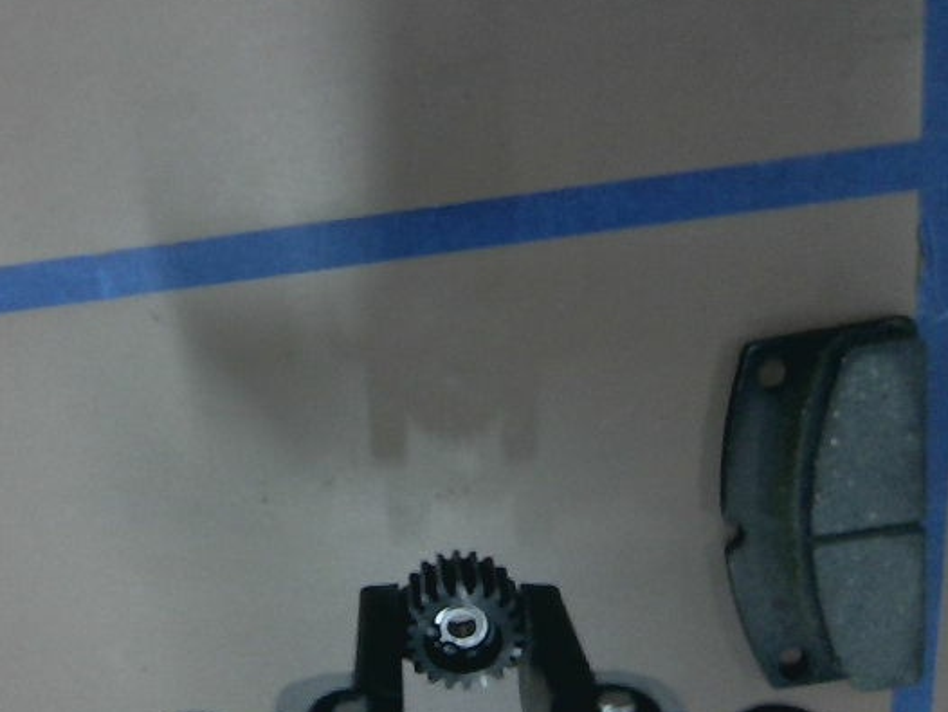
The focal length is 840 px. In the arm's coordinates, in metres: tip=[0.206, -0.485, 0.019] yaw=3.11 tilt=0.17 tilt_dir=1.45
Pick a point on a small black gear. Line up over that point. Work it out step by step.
Small black gear: at (464, 602)
Where the gripper would land: (458, 636)
Gap right in the image ≈ 0.000 m
Gap up in the image ≈ 0.013 m
Image right, in the arm's axes = (cos(yaw), sin(yaw)) = (cos(3.11), sin(3.11)) = (-1.000, 0.032)
Image up, in the arm's axes = (-sin(yaw), cos(yaw)) = (-0.032, -1.000)
Move = gap right * image right + gap up * image up = 0.000 * (-1.000, 0.032) + 0.013 * (-0.032, -1.000) = (0.000, -0.013) m
New position = tip + move = (0.206, -0.485) + (0.000, -0.013) = (0.206, -0.498) m
Length of the move = sqrt(0.000^2 + (-0.013)^2) = 0.013 m
Lined up before moving (within 0.02 m)? 0.013 < 0.02, so yes
